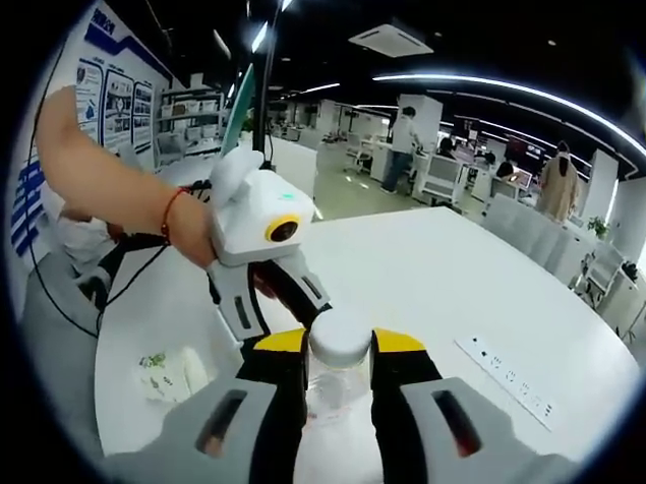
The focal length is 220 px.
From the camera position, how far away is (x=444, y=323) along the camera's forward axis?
0.309m

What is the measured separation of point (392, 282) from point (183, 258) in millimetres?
439

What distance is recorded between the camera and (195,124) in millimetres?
3295

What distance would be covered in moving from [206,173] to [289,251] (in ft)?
1.216

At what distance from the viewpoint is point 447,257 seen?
1.631ft

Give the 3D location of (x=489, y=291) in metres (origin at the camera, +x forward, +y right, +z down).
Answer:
(0.380, 0.385, 0.121)

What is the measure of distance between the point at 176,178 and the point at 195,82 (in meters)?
4.665

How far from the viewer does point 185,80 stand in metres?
2.849

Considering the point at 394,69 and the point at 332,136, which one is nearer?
the point at 394,69

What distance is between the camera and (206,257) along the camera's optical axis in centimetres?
17.6

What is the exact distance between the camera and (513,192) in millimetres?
1597

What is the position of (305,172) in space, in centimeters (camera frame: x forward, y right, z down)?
(199.2, -17.1, -67.0)

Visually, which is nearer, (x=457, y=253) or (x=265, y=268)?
(x=265, y=268)

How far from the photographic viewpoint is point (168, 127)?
3023 mm

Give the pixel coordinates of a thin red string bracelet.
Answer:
(166, 227)

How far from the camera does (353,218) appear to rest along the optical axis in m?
0.644

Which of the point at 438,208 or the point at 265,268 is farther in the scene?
the point at 438,208

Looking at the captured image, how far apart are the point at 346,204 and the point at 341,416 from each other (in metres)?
2.737
